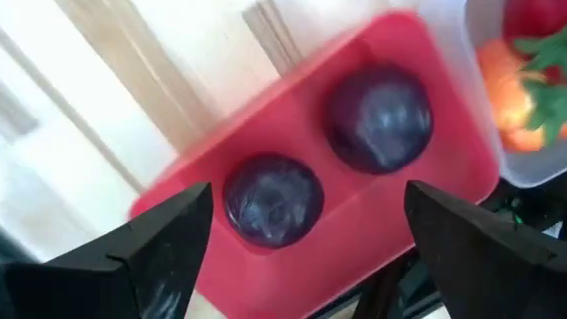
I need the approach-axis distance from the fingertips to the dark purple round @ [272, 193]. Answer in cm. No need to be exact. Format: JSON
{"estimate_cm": 7}
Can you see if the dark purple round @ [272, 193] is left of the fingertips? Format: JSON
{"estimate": true}
